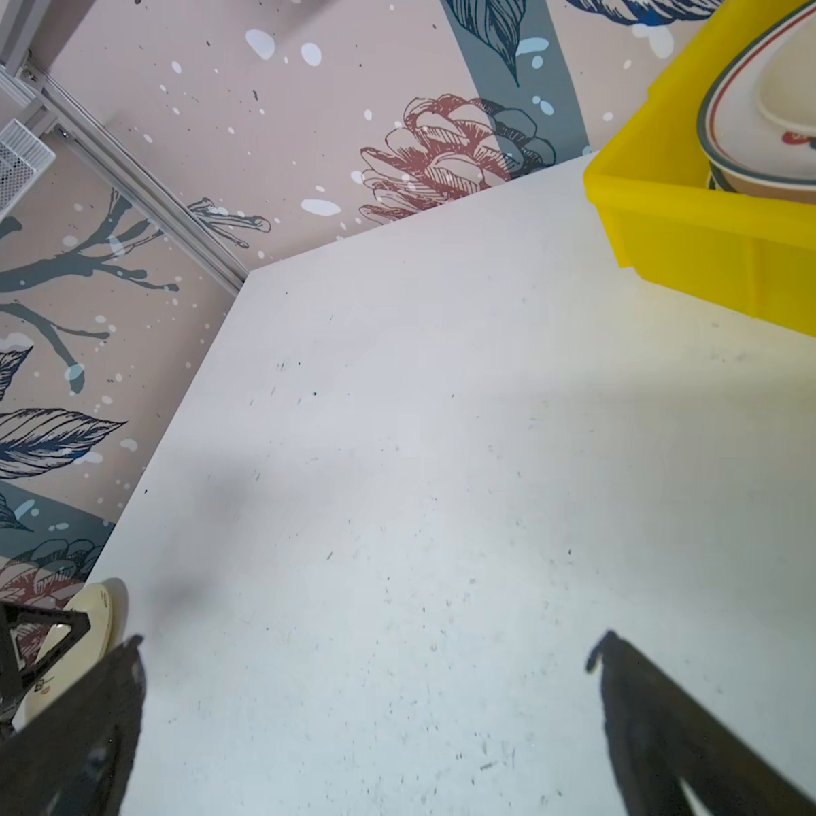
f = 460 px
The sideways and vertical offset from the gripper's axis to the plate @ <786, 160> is 22.0 centimeters right and 8.7 centimeters up.
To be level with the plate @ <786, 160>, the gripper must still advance 21.2 centimeters.
